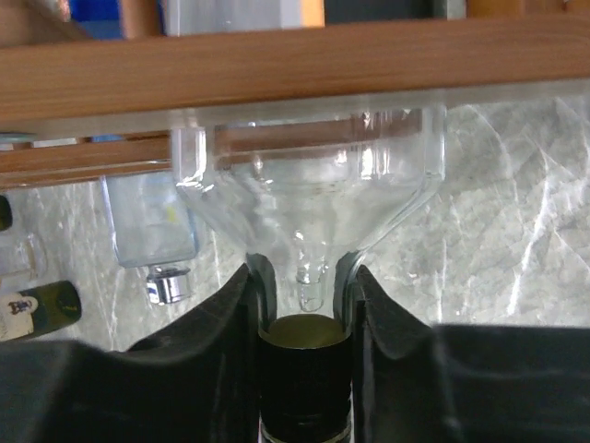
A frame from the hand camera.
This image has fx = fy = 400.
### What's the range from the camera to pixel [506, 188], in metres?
0.217 metres.

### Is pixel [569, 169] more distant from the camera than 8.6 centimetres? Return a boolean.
True

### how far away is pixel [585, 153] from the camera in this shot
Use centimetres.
19.0 centimetres.

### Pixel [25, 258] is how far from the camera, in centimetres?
72.9 centimetres.

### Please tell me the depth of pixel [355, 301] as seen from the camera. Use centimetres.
10.1 centimetres.

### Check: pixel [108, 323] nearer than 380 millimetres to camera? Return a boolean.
False

